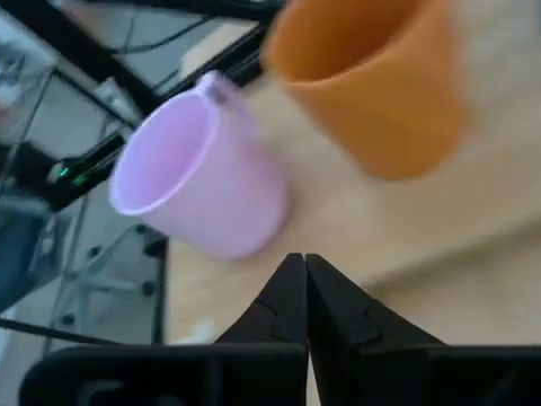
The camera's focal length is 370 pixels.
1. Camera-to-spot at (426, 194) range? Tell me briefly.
It's 208 mm away.
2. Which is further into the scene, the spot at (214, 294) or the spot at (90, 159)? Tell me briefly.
The farther one is the spot at (90, 159).
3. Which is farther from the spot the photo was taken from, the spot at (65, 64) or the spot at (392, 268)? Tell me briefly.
The spot at (65, 64), it's more distant.
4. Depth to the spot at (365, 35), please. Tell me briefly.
209 mm, roughly.
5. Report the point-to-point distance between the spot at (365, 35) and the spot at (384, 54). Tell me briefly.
Roughly 80 mm.
